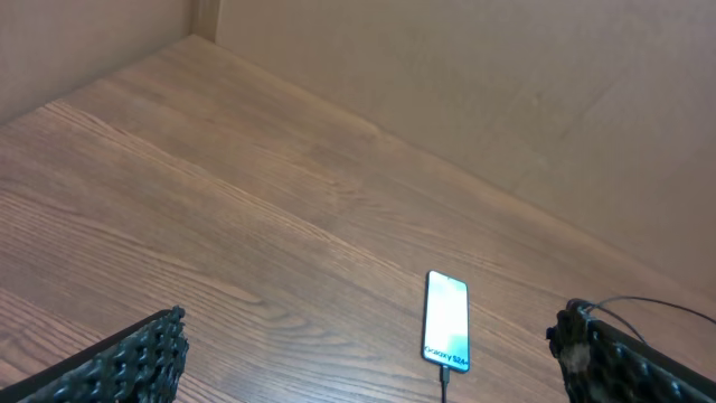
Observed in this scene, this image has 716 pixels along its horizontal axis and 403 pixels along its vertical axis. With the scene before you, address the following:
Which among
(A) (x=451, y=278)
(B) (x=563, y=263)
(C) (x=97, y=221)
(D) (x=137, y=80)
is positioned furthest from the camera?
(B) (x=563, y=263)

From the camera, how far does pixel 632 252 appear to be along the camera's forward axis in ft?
3.01

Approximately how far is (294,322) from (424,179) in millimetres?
449

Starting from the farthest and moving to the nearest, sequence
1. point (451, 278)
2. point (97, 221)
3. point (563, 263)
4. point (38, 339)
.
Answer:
point (563, 263), point (451, 278), point (97, 221), point (38, 339)

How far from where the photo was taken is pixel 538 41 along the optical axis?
690mm

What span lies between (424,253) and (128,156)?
0.52 meters

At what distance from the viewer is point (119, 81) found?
671 millimetres

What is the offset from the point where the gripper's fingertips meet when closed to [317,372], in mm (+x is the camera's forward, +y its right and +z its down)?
(366, -52, 183)

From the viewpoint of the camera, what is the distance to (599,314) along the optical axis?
2.380ft

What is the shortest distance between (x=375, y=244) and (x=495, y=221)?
32.4cm

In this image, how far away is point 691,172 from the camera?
29.98 inches

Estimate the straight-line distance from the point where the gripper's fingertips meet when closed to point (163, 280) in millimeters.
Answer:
453

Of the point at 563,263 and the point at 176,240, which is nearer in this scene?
the point at 176,240

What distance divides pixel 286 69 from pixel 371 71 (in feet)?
0.68

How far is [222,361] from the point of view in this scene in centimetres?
43.0

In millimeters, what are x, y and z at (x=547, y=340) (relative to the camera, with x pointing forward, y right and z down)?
(633, 331, 243)

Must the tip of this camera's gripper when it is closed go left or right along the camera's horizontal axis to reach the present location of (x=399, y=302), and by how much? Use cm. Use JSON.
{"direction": "right", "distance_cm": 6.6}

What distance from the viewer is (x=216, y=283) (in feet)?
1.60

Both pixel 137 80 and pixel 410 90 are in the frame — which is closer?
pixel 137 80

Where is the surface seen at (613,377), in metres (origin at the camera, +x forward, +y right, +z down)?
(0.067, 0.048, 0.033)

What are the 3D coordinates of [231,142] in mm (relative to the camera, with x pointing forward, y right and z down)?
(670, -236, -110)

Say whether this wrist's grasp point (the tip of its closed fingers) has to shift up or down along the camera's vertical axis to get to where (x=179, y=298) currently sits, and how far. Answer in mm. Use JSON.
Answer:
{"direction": "down", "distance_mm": 88}

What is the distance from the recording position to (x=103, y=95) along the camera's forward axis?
2.076ft

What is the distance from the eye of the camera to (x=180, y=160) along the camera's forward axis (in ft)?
1.98

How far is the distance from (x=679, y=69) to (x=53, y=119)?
1.08 metres

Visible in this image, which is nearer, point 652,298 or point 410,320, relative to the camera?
point 410,320

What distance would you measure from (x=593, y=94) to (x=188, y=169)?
0.78 metres
